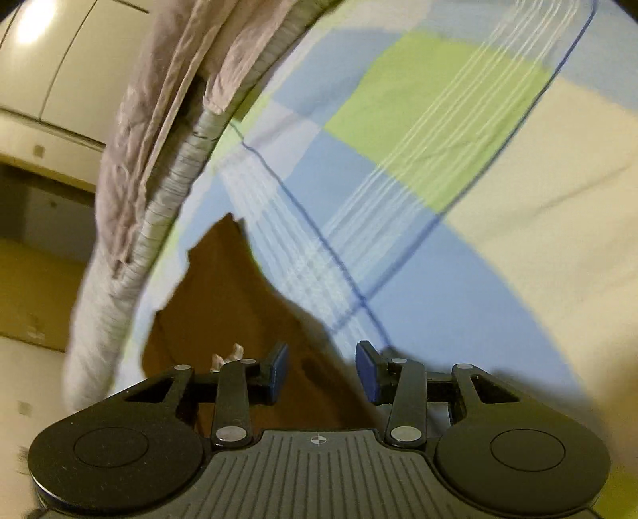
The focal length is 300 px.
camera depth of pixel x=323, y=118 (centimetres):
25.0
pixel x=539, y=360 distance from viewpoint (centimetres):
10.5
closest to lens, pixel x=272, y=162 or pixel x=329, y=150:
pixel x=329, y=150
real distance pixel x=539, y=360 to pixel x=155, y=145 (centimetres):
55.7
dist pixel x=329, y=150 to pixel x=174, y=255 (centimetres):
30.4
